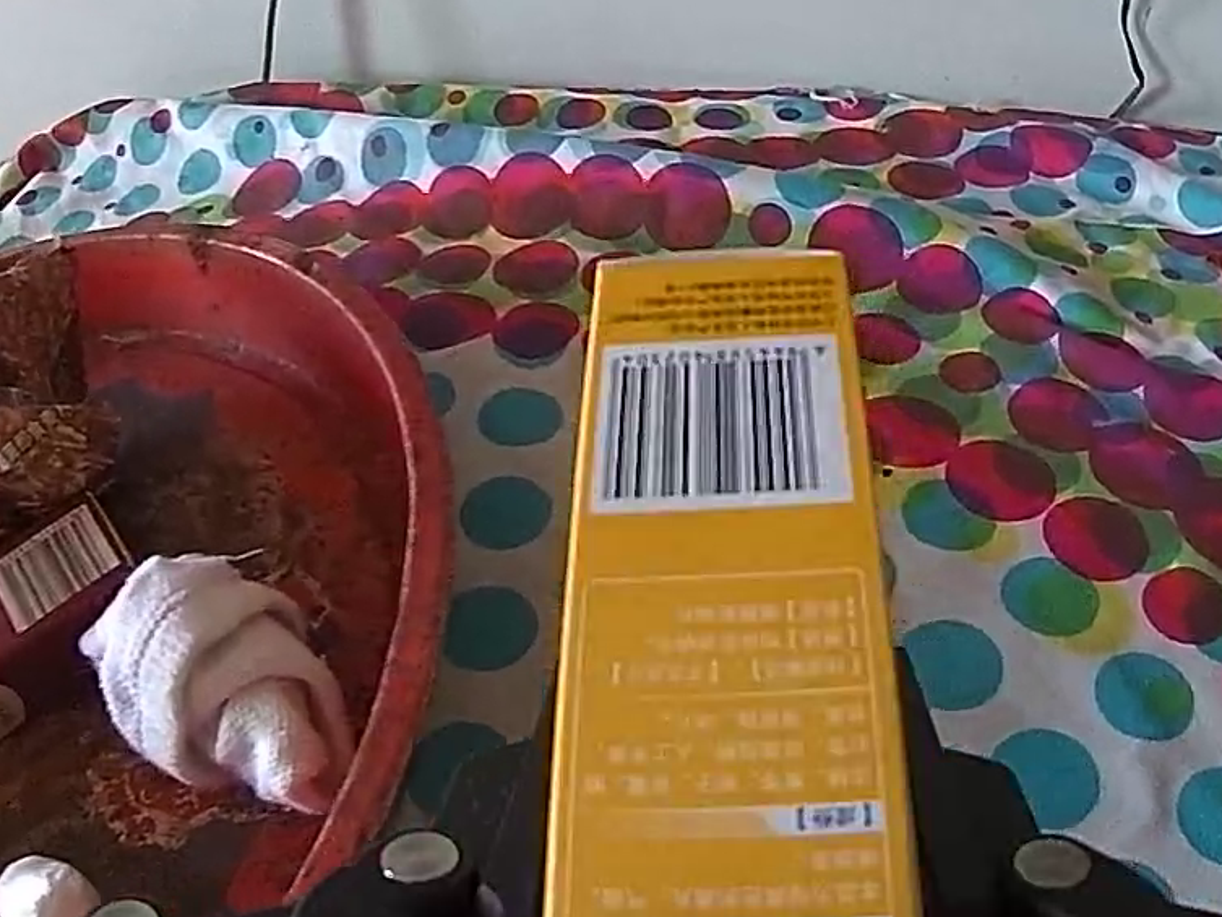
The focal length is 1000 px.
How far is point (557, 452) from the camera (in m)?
0.269
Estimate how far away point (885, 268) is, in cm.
32.4
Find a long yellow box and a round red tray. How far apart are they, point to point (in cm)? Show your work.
Long yellow box: pixel (735, 890), depth ≈ 6.9 cm
Round red tray: pixel (249, 348), depth ≈ 29.9 cm
Gap in the image plane ≈ 16.8 cm
Depth gap = 29.9 - 6.9 = 23.0 cm
Distance = sqrt(gap in the image plane^2 + depth gap^2) = sqrt(16.8^2 + 23.0^2) = 28.5 cm
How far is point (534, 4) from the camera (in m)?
0.427
